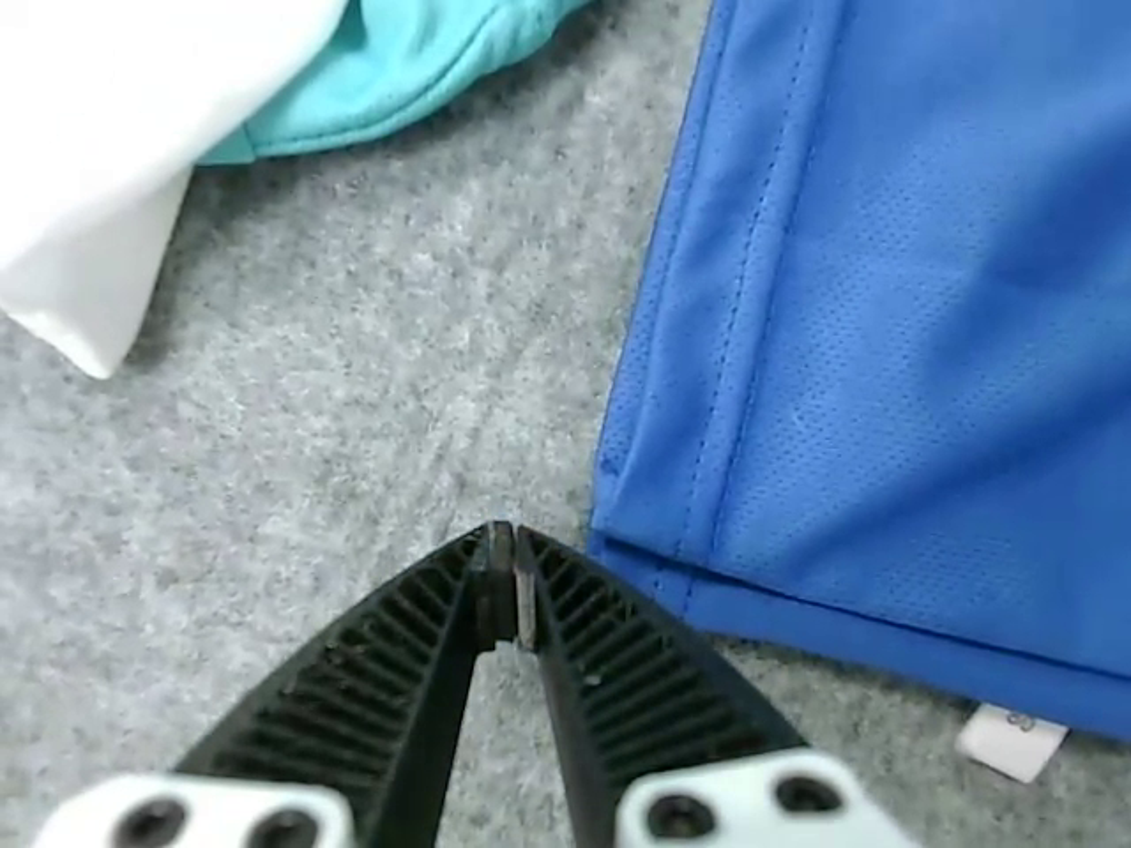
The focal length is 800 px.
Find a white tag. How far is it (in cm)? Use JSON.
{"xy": [1013, 741], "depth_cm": 13.4}
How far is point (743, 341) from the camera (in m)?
0.131
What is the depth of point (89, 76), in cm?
12.0
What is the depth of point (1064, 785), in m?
0.134
